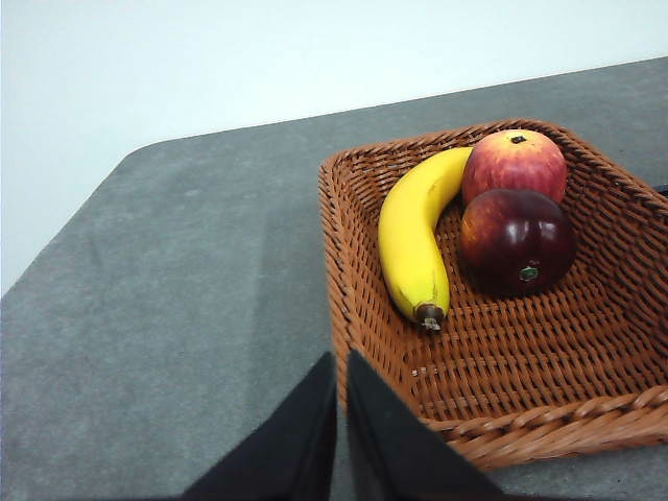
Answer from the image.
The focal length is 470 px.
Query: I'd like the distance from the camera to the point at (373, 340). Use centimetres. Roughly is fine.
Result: Roughly 23 centimetres
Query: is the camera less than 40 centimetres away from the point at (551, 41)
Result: Nope
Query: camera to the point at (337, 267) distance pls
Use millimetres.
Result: Roughly 259 millimetres
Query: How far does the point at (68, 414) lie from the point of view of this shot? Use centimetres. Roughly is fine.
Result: Roughly 28 centimetres
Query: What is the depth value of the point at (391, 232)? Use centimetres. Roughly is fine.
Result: Roughly 31 centimetres
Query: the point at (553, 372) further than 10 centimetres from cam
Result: Yep
